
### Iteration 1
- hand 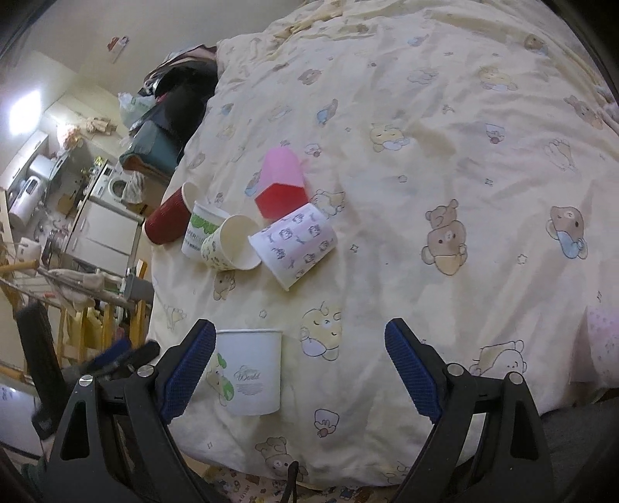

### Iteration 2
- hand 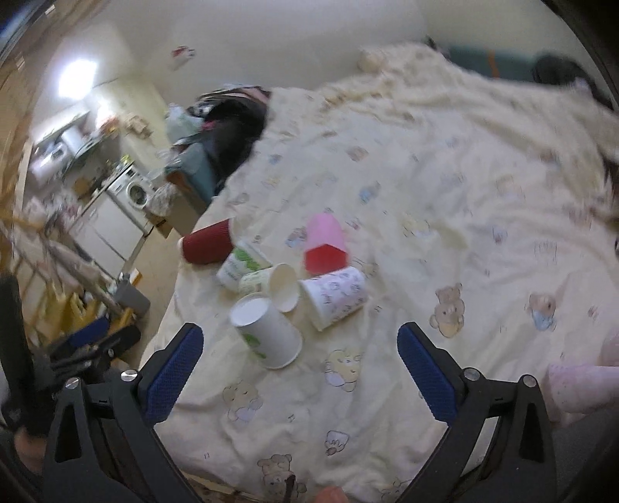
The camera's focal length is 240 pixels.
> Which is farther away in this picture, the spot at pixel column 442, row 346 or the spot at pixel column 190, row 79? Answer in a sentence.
The spot at pixel column 190, row 79 is farther.
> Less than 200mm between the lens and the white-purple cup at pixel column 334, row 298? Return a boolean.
false
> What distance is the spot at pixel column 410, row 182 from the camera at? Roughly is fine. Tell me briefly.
Depth: 406mm.
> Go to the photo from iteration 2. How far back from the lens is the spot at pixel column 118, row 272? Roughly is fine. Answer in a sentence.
Its depth is about 1977mm.
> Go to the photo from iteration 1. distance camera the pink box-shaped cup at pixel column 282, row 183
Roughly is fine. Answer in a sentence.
I'd estimate 260mm.
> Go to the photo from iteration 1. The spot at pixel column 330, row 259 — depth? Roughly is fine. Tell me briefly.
Around 253mm.
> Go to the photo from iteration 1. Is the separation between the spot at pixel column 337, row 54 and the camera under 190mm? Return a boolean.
false
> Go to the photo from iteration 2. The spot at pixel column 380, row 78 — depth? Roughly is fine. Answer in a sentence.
The camera is 915mm from the spot at pixel column 380, row 78.
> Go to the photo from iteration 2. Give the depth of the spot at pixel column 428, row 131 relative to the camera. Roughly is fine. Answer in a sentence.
The spot at pixel column 428, row 131 sits about 481mm away.
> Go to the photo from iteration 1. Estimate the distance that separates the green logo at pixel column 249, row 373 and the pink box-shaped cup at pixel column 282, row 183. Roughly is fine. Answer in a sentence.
My estimate is 199mm.
